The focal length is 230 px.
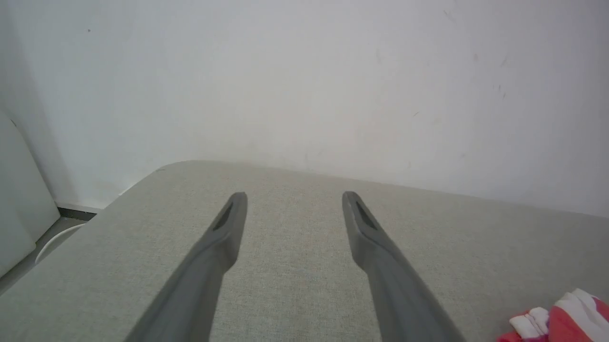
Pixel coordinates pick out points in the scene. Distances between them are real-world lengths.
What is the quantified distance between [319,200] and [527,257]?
28.7cm

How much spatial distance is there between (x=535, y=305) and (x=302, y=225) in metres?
0.26

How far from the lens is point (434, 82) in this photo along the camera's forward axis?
20.09 inches

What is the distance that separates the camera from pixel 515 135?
55.0cm

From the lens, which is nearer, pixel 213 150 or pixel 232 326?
pixel 232 326

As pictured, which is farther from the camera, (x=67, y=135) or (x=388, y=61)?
(x=67, y=135)

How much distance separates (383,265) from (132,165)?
2.638ft

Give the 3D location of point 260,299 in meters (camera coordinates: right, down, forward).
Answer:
(-0.039, 0.123, 0.214)

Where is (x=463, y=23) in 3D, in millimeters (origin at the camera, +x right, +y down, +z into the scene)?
(321, -286, 454)

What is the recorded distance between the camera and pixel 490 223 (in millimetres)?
362

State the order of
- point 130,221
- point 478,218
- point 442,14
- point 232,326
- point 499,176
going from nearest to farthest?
point 232,326 < point 130,221 < point 478,218 < point 442,14 < point 499,176

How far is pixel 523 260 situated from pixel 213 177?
47.1 centimetres

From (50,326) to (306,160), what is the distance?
51.8 cm

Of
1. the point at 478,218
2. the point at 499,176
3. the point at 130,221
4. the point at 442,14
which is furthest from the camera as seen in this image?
the point at 499,176

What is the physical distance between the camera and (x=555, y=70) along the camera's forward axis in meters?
0.47

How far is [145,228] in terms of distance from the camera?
0.29 meters

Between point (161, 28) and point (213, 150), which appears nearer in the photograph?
point (161, 28)

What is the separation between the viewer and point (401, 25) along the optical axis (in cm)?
46.6

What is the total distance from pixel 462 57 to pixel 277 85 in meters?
0.40

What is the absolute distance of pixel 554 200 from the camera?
0.63 metres

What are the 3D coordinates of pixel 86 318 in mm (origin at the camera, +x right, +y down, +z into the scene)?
(-186, 132, 190)

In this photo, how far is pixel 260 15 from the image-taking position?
1.566 feet

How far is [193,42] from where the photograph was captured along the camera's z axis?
0.51 metres
